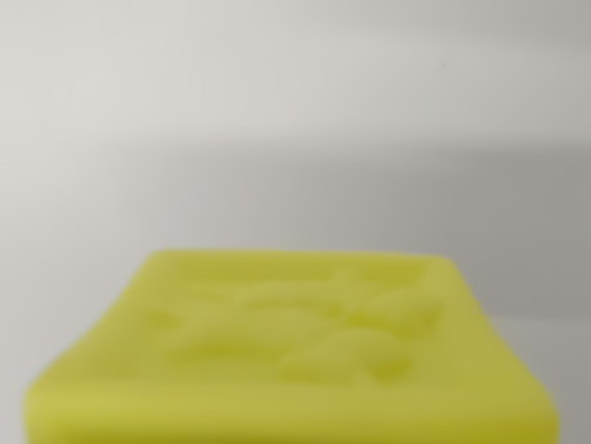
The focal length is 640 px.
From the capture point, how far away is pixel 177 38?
20.4 cm

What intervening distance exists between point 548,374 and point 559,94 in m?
0.097

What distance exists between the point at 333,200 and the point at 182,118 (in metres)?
0.056

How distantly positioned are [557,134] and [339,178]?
70 mm

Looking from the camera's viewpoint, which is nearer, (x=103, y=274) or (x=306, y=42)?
(x=306, y=42)

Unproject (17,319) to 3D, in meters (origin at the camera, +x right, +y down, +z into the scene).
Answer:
(-0.099, 0.035, 0.229)

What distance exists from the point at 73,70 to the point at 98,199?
0.041 meters

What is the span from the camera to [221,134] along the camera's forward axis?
8.30 inches

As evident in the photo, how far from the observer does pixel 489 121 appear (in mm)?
207

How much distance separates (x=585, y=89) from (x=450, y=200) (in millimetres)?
53

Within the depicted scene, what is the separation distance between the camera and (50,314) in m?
0.228

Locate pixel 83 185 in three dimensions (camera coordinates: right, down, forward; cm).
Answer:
(-7.1, -1.2, 21.6)

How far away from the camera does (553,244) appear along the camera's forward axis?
8.50 inches

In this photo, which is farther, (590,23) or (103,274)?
(103,274)

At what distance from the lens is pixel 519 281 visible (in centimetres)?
21.9

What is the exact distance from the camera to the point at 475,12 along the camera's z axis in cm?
20.0

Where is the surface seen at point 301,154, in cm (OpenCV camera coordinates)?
(0.2, -2.2, 21.2)

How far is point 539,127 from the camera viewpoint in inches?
8.15

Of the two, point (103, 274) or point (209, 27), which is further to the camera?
point (103, 274)

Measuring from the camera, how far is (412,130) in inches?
8.21
